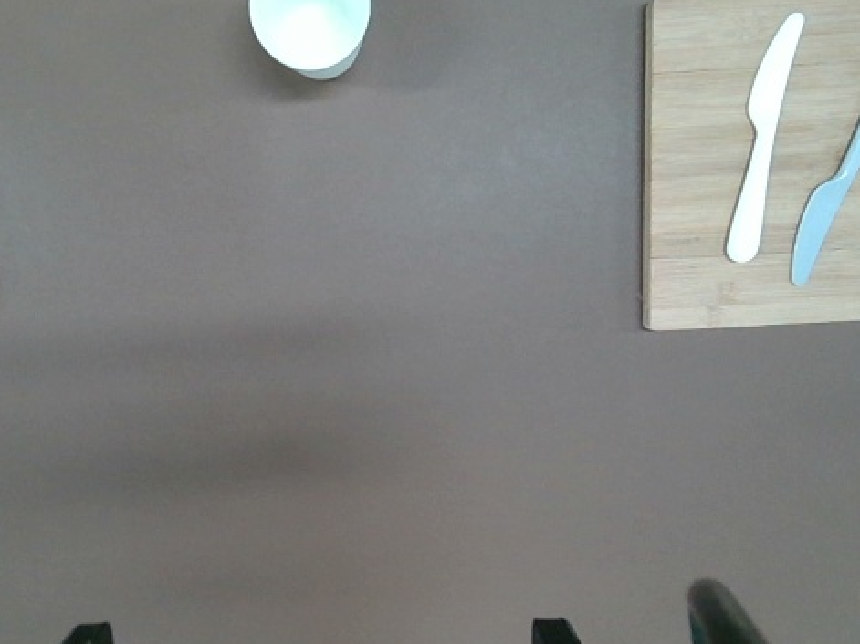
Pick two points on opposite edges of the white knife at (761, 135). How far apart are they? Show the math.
Actual span ~ 16.9 cm
Opposite edges: (736, 262), (784, 20)
Span in pixels = sqrt((784 - 736)**2 + (262 - 20)**2) = 247 px
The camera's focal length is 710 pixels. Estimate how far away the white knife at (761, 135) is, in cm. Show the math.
Depth = focal length * actual span / span in pixels = 710 * 16.9 / 247 = 48.6 cm
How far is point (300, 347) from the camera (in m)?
0.56
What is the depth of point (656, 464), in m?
0.57
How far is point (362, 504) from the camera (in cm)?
58.7
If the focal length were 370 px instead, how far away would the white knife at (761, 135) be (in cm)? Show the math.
Depth = focal length * actual span / span in pixels = 370 * 16.9 / 247 = 25.3 cm
